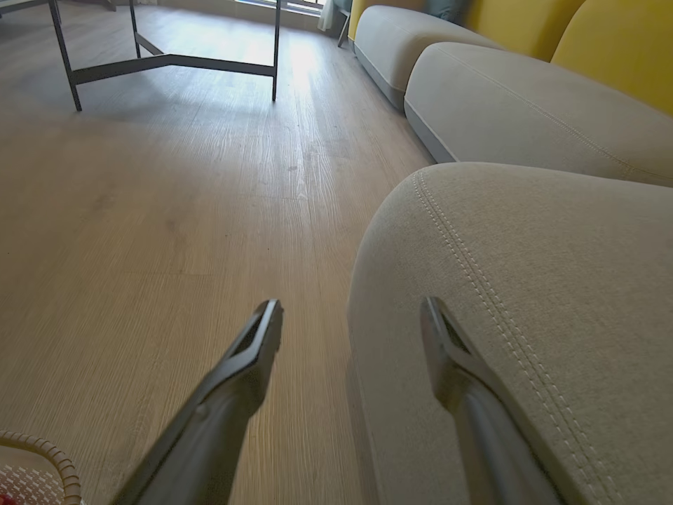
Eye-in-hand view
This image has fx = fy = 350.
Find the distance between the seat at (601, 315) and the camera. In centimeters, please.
Looks like 18.9 centimeters.
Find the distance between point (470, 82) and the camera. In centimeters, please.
Looks like 97.0 centimeters.
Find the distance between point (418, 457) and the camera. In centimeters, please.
Looks like 24.2 centimeters.
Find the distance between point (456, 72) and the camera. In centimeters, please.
Looks like 105.9 centimeters.
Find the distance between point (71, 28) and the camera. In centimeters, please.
Looks like 189.4 centimeters.
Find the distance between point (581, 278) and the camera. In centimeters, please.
Looks like 21.3 centimeters.
